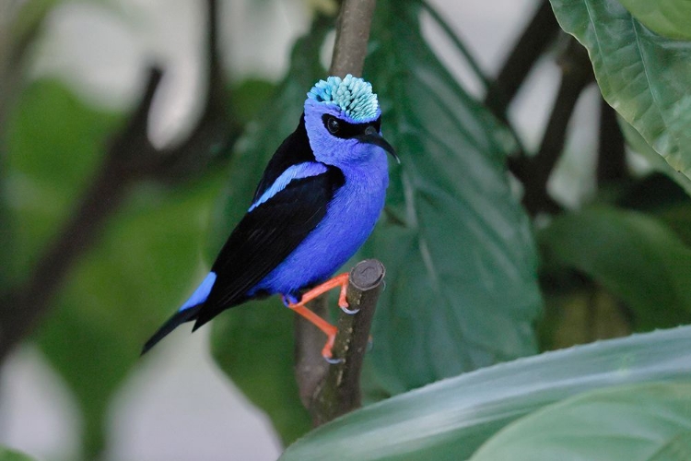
Does the bird fit in 6 cm of space side to side? True or false? -> True
